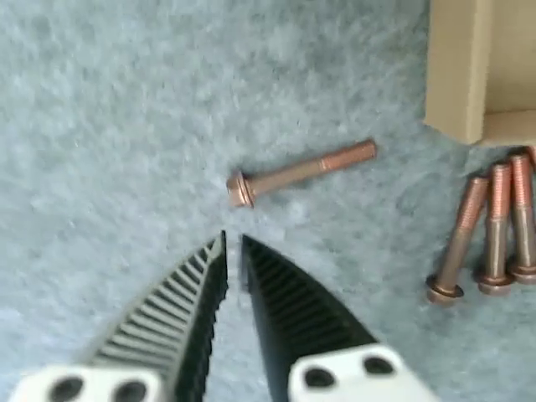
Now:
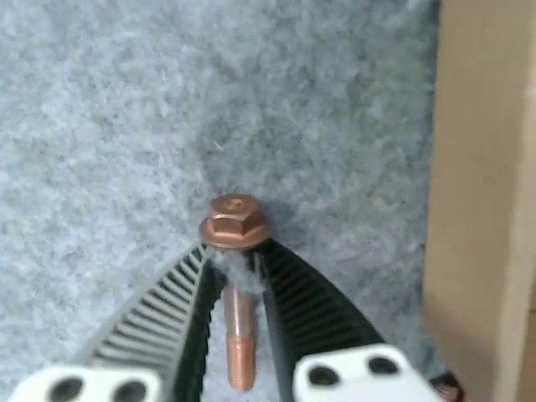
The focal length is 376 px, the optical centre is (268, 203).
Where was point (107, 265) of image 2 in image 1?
[232, 108]
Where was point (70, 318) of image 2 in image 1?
[208, 153]
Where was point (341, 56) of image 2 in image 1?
out of view
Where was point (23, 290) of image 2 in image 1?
[175, 134]
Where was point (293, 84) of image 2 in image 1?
out of view
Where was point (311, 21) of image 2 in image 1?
out of view
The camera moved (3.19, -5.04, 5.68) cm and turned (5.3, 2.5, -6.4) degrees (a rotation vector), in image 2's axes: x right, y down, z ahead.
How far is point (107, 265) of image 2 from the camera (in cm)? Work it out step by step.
Same point in image 1: (232, 108)
Lens distortion: small
With the camera's turn undone = (232, 108) rotated by (-5.3, -2.5, 6.4) degrees = (225, 140)
Disparity in y = 140 - 265 = -125 px
Pixels from centre = 140 - 203 = -63 px
Depth = (focal length * move down - pixels from centre * move ahead) / disparity = (376 * (-5.04) - (-63) * 5.68) / (-125) = (-1895.04 - (-357.84)) / (-125) = -1537.2 / (-125) = 12.3 cm
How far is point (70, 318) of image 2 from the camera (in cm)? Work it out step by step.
Same point in image 1: (208, 153)
Lens distortion: small
With the camera's turn undone = (208, 153) rotated by (-5.3, -2.5, 6.4) degrees = (196, 180)
Disparity in y = 180 - 318 = -138 px
Pixels from centre = 180 - 203 = -23 px
Depth = (focal length * move down - pixels from centre * move ahead) / disparity = (376 * (-5.04) - (-23) * 5.68) / (-138) = (-1895.04 - (-130.64)) / (-138) = -1764.4 / (-138) = 12.8 cm
